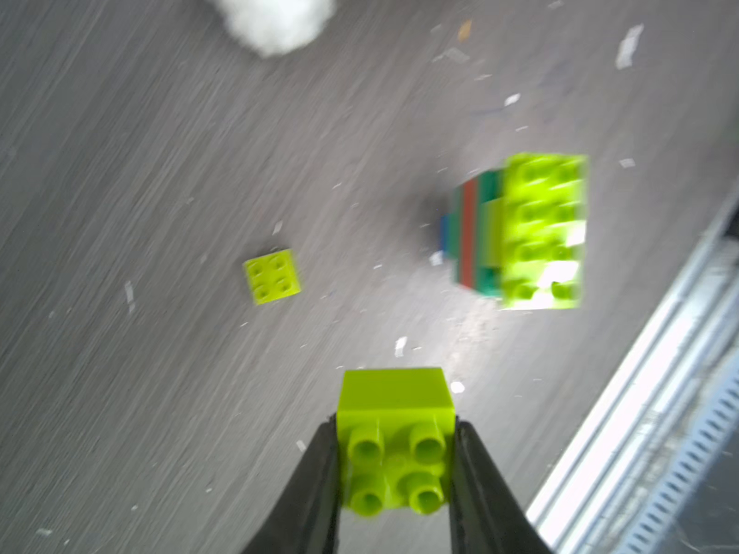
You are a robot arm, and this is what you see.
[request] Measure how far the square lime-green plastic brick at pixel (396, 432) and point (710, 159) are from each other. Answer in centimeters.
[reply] approx. 36.9 cm
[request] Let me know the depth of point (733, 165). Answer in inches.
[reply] approx. 9.9 in
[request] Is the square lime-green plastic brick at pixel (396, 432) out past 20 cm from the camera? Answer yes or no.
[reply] no
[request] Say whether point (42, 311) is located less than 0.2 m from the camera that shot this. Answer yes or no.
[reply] no
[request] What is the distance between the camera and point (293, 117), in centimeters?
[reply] approx. 24.1 cm
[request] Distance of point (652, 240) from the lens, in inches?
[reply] approx. 10.2 in
